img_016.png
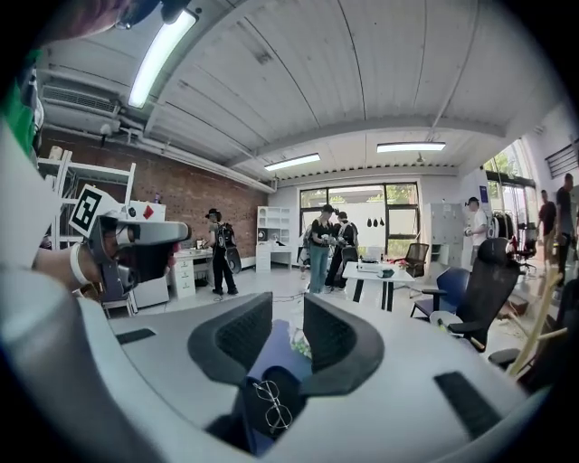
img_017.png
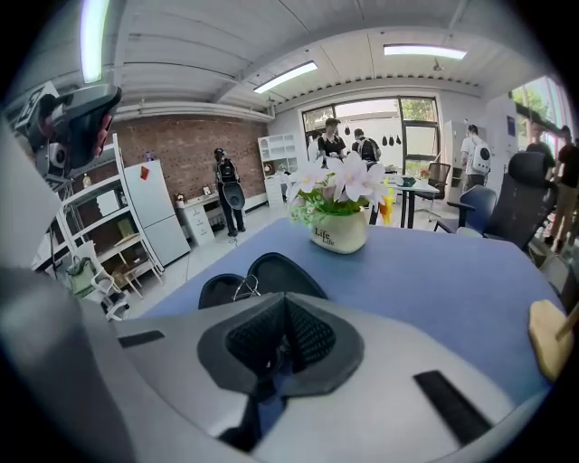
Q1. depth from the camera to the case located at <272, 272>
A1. It's roughly 0.7 ft from the lens.

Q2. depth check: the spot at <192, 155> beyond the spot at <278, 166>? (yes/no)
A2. No.

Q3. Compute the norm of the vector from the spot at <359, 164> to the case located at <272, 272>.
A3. ~0.7 ft

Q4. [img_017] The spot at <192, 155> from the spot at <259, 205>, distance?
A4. Best guess: 7.7 ft.

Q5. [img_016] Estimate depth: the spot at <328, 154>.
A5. 9.4 ft, roughly.

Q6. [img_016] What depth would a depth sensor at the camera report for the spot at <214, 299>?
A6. About 6.9 ft.

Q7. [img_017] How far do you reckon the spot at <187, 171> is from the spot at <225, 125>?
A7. approx 5.2 ft

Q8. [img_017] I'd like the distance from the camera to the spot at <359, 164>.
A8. I'd say 0.6 ft.

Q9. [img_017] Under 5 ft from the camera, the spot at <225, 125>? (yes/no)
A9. No.

